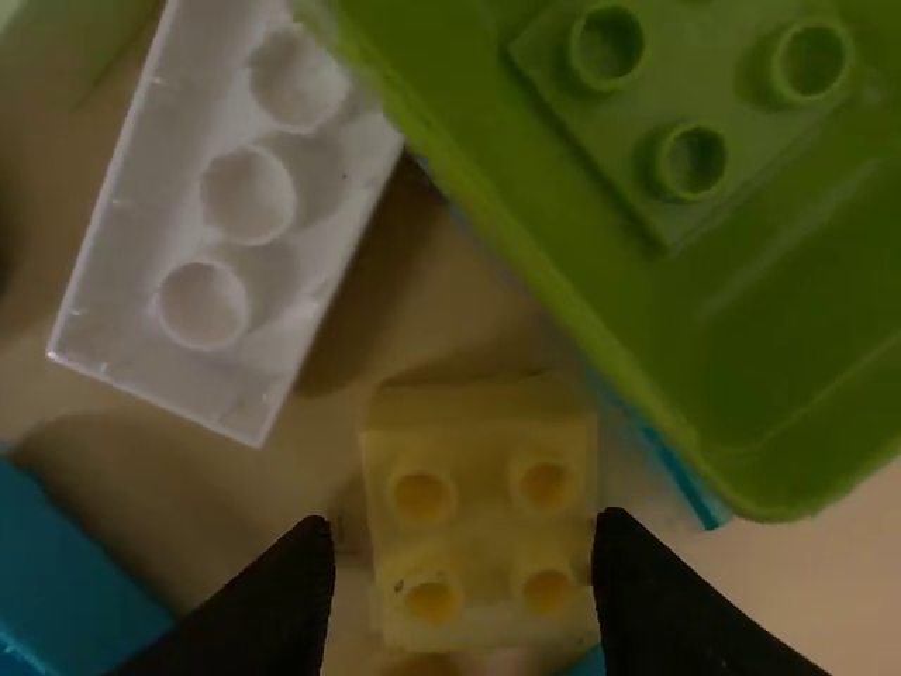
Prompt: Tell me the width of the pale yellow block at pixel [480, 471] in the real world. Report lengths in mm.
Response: 33mm

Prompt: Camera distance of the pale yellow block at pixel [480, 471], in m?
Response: 0.077m

